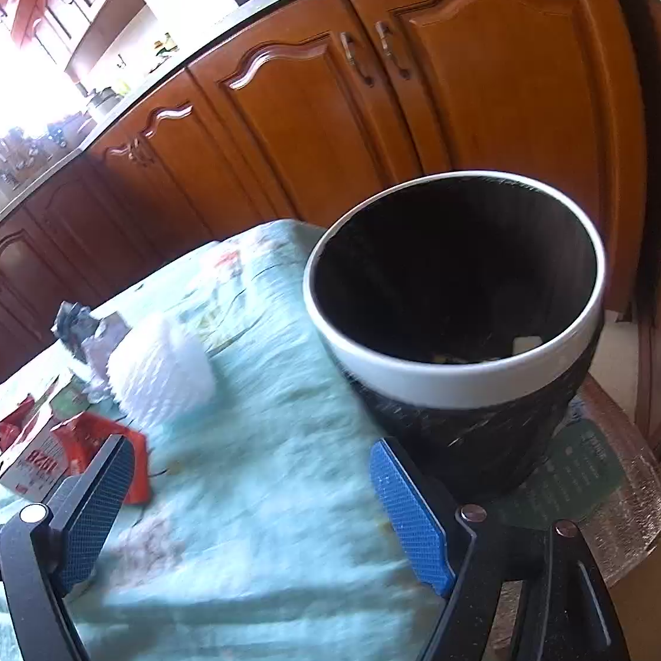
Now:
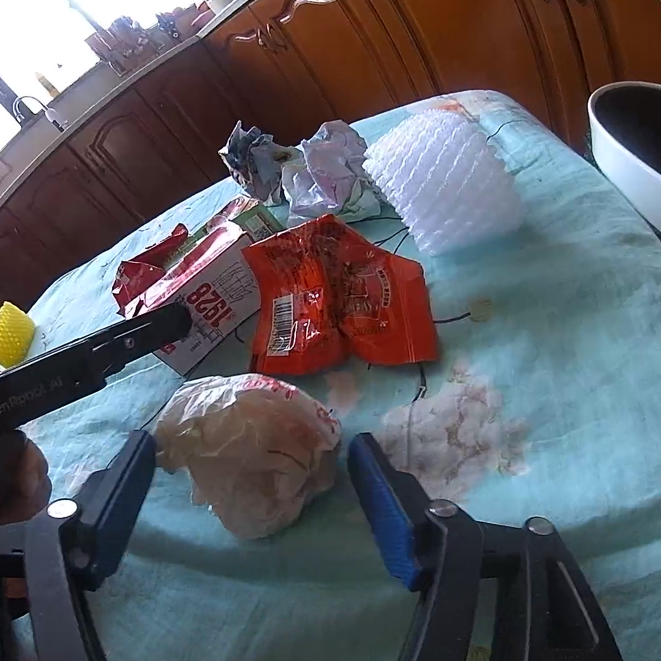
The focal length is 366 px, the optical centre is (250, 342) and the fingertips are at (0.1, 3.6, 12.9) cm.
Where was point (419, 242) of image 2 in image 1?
[138, 423]
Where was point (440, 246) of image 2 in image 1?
[153, 424]
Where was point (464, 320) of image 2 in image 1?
[164, 474]
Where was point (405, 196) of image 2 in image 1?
[122, 396]
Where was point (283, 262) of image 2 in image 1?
[69, 440]
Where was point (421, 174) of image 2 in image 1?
[128, 383]
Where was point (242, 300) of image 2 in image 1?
[61, 459]
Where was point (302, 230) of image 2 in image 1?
[71, 424]
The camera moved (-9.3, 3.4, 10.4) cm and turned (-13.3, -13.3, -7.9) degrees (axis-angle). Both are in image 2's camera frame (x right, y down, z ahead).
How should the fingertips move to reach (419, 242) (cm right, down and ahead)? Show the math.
In image 1: (138, 423)
Lens distortion: too large to triangulate
Depth ≈ 14.0 cm
Right of the camera ≈ 7.2 cm
Down from the camera ≈ -4.3 cm
Offset = (right, down, depth) - fingertips = (7.2, -4.3, 14.0) - (0.1, 3.6, 12.9) = (7.1, -7.9, 1.1) cm
Between the fingers? no
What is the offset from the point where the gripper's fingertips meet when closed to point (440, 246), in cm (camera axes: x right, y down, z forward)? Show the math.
In image 1: (153, 424)
Lens distortion: too large to triangulate
Depth ≈ 13.9 cm
Right of the camera ≈ 8.2 cm
Down from the camera ≈ -4.2 cm
Offset = (right, down, depth) - fingertips = (8.2, -4.2, 13.9) - (0.1, 3.6, 12.9) = (8.1, -7.8, 1.0) cm
Between the fingers? no
